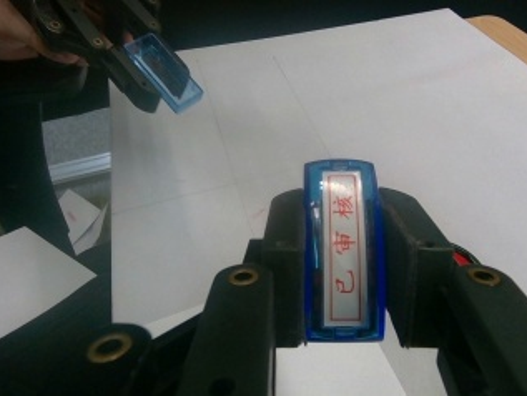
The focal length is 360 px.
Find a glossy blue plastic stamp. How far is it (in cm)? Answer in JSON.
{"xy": [344, 263], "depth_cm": 8.5}
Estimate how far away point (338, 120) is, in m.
0.381
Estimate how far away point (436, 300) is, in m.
0.075
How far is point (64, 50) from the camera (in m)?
0.220
